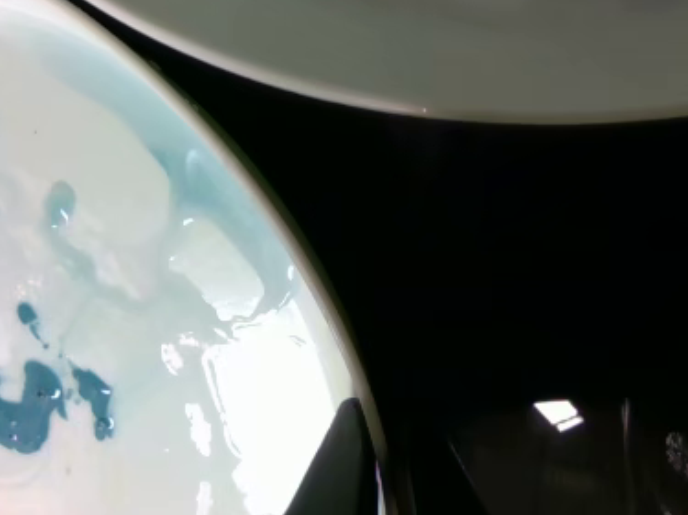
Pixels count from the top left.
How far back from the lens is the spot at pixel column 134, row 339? 11.0 centimetres.
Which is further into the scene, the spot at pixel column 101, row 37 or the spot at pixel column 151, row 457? The spot at pixel column 151, row 457.
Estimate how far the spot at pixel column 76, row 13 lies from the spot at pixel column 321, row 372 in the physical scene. 7.0 centimetres.
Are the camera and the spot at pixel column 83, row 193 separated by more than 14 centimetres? No.
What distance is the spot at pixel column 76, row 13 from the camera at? 9.4 centimetres.
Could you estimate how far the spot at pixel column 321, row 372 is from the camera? 9.9 centimetres.
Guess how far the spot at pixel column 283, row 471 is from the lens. 10.9 centimetres.
